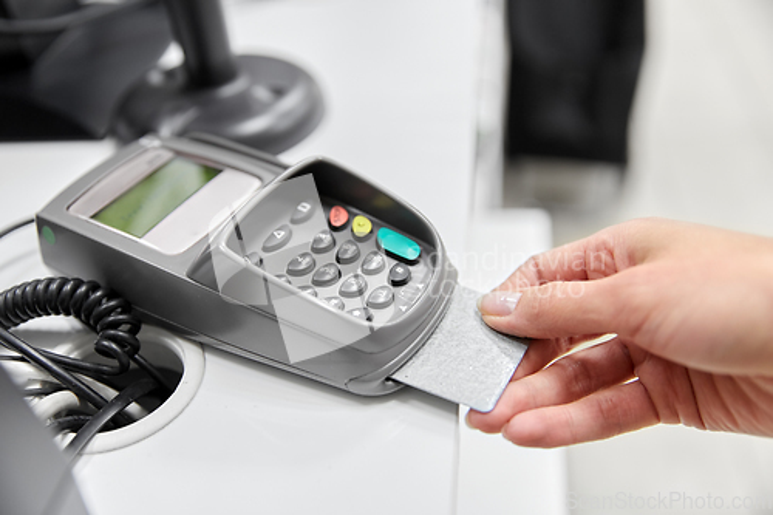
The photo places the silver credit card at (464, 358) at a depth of 34.5 centimeters.
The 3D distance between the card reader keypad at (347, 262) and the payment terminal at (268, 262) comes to 3.1 centimeters.
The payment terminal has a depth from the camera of 35.1 centimeters.
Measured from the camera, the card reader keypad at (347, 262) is 35.8 centimeters away.
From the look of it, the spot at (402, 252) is 36.1 centimeters from the camera.
